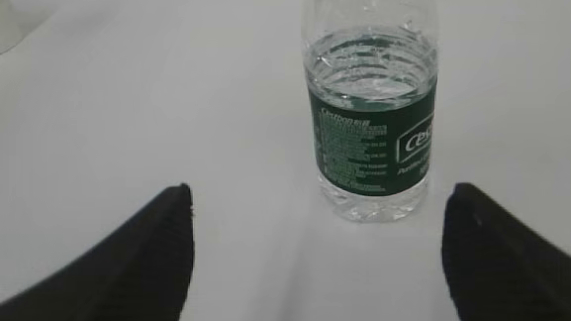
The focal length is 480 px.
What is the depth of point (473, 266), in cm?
9.9
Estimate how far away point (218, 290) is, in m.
0.234
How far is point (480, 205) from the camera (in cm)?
10.0
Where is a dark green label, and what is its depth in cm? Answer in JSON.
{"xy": [372, 154], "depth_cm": 22.5}
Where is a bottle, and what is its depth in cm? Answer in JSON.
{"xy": [370, 18], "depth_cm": 20.1}
